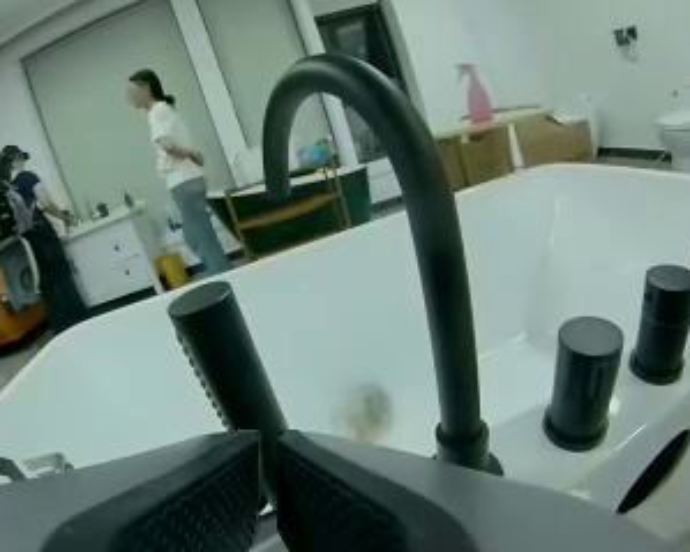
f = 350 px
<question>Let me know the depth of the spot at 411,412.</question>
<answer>Approx. 2.8 ft.</answer>
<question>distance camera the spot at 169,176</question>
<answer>Approx. 6.1 ft.</answer>
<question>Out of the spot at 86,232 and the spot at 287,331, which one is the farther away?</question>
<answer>The spot at 86,232.</answer>
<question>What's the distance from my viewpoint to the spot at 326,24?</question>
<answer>Approx. 8.8 ft.</answer>
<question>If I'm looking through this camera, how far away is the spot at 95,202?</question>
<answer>Approx. 8.3 ft.</answer>
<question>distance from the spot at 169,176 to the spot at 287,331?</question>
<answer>Approx. 5.1 ft.</answer>
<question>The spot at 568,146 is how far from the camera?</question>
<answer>Approx. 7.2 ft.</answer>
